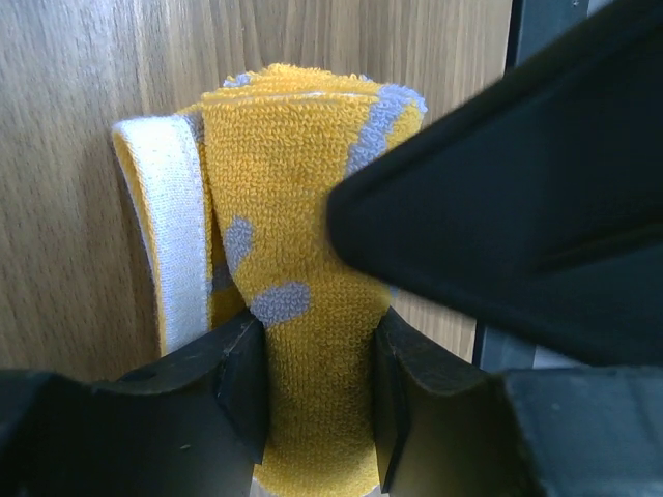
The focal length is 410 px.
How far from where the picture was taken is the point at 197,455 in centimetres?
6.6

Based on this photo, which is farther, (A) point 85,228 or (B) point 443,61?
(B) point 443,61

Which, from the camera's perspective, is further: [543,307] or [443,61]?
[443,61]

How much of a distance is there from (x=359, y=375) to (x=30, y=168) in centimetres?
9.4

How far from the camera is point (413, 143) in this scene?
0.062 metres

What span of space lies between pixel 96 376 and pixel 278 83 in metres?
0.093

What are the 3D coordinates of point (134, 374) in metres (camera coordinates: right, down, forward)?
(-0.038, 0.022, 0.075)

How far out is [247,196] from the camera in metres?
0.095

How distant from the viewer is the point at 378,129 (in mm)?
90

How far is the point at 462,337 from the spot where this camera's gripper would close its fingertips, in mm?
175

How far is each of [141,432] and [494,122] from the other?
0.203 feet

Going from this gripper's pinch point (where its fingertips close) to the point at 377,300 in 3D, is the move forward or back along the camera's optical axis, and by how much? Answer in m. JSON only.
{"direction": "back", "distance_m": 0.044}

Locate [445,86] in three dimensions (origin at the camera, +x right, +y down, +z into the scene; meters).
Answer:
(0.058, -0.088, 0.211)

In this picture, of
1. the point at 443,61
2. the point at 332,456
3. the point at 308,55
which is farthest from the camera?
the point at 443,61

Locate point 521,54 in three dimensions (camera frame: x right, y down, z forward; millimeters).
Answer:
(125, -133, 267)

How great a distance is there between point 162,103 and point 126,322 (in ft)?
0.204

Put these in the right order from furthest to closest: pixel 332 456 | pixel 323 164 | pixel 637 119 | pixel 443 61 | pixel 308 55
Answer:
pixel 443 61 > pixel 308 55 > pixel 332 456 > pixel 323 164 > pixel 637 119

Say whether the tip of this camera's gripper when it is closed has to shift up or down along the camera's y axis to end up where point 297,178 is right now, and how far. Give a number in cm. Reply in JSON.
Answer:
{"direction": "up", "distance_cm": 3.3}

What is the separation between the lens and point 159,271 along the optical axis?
0.099 m

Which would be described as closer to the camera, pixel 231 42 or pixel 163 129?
pixel 163 129

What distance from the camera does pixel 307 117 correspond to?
0.086m

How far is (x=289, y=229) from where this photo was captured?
9.5cm

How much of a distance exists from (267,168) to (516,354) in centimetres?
34.5

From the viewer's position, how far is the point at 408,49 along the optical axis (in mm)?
183

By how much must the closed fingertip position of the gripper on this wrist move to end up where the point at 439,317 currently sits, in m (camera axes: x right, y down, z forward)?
(0.073, 0.024, 0.108)

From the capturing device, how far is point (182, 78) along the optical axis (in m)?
0.113

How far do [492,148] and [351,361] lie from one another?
0.068 metres
